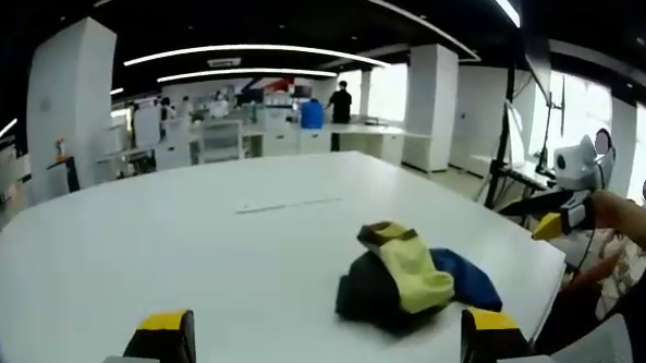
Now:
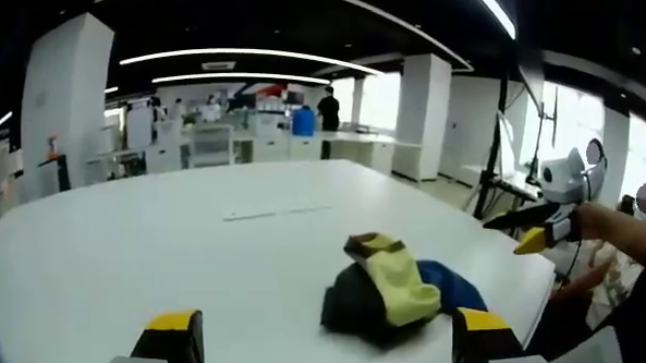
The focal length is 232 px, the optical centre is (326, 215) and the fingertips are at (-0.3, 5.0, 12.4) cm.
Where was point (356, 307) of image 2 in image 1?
[370, 295]
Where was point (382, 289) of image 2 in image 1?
[396, 276]
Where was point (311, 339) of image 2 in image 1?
[323, 328]
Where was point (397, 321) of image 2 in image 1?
[410, 308]
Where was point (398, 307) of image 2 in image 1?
[412, 295]
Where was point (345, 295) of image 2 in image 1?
[360, 283]
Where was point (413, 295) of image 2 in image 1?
[426, 283]
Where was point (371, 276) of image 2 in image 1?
[385, 264]
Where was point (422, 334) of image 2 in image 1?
[434, 321]
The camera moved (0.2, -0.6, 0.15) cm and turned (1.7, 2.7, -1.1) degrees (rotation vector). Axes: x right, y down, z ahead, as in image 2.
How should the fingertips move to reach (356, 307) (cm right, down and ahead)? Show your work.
Same point in image 1: (370, 295)
Lens distortion: small
With the camera's turn undone = (370, 295) rotated by (-1.7, -2.7, 1.1) degrees = (358, 303)
Disparity in y = 303 - 307 = -4 px, too small to triangulate
Depth: about 26.9 cm
Right of the camera: about 3.7 cm
Down from the camera: about 11.5 cm
Offset = (right, down, depth) - fingertips = (3.7, 11.5, 26.9) - (-0.3, 5.0, 12.4) = (4.0, 6.5, 14.5) cm
Would closing now pinch that exact spot? no
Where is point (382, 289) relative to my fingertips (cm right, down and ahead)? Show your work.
Same point in image 1: (396, 276)
Lens distortion: small
With the camera's turn undone = (396, 276) rotated by (-1.7, -2.7, 1.1) degrees = (384, 284)
Disparity in y = 284 - 289 = -5 px, too small to triangulate
Depth: about 28.1 cm
Right of the camera: about 7.2 cm
Down from the camera: about 9.5 cm
Offset = (right, down, depth) - fingertips = (7.2, 9.5, 28.1) - (-0.3, 5.0, 12.4) = (7.5, 4.5, 15.7) cm
Would closing now pinch that exact spot? no
